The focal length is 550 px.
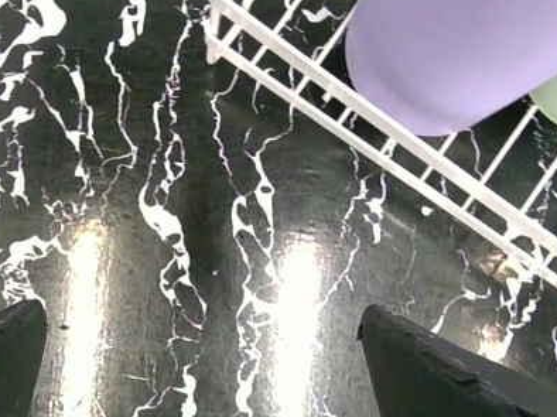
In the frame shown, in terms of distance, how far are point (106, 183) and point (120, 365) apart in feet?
0.356

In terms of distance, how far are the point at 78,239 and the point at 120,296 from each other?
42 mm

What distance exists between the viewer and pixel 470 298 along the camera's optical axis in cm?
34.5

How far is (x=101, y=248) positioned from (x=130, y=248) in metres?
0.017

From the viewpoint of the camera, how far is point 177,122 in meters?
0.322

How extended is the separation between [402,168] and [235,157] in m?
0.097

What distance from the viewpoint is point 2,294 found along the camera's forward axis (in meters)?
0.305

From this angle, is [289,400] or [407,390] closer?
[407,390]

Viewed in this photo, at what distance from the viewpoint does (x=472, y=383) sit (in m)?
0.094

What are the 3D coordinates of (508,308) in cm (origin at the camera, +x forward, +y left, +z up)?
(34.9, -13.8, -6.2)

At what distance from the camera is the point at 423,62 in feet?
0.765

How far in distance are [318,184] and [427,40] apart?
0.125m

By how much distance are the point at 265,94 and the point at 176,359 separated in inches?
6.53

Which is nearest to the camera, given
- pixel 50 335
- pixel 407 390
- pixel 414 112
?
pixel 407 390

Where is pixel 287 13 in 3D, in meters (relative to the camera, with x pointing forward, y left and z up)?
(0.332, -0.004, 0.114)

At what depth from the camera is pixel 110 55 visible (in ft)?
1.040

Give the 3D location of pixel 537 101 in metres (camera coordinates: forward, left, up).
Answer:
(0.297, -0.129, 0.054)

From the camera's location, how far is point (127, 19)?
0.319 metres

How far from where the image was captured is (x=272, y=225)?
32.9 cm

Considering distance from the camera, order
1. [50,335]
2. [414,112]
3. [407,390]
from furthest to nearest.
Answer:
[50,335] > [414,112] > [407,390]

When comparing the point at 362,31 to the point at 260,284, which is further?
the point at 260,284

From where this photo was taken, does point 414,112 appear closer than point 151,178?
Yes

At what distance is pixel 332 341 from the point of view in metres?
0.333
